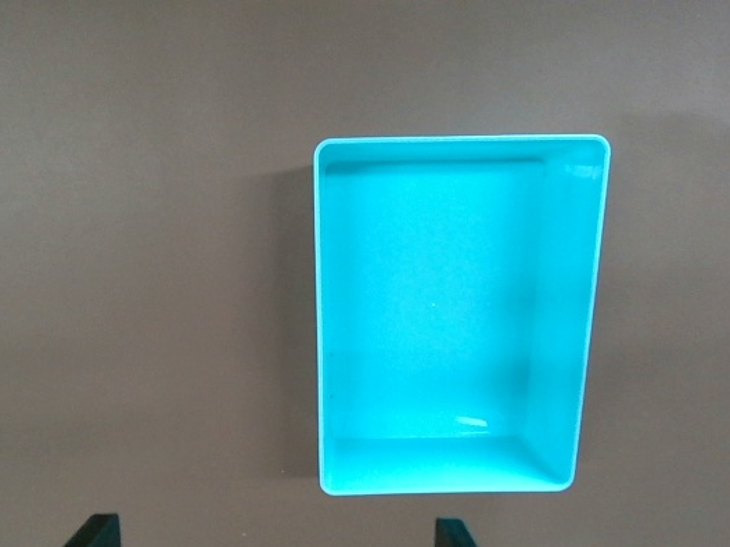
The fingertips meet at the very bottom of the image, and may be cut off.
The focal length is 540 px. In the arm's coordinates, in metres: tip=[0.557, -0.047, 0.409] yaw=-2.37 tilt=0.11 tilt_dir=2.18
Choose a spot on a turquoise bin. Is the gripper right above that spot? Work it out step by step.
Turquoise bin: pixel (335, 312)
Spot straight below the gripper: (309, 305)
Gap right in the image ≈ 0.027 m
Gap up in the image ≈ -0.007 m
Image right, in the arm's axes = (cos(yaw), sin(yaw)) = (cos(-2.37), sin(-2.37)) = (-0.717, -0.697)
Image up, in the arm's axes = (-sin(yaw), cos(yaw)) = (0.697, -0.717)
Move = gap right * image right + gap up * image up = 0.027 * (-0.717, -0.697) + (-0.007) * (0.697, -0.717) = (-0.024, -0.014) m
Goal = tip + move = (0.557, -0.047) + (-0.024, -0.014) = (0.533, -0.061) m
Length of the move = sqrt((-0.024)^2 + (-0.014)^2) = 0.028 m
Lined up (within 0.02 m)? 0.028 >= 0.02, so no
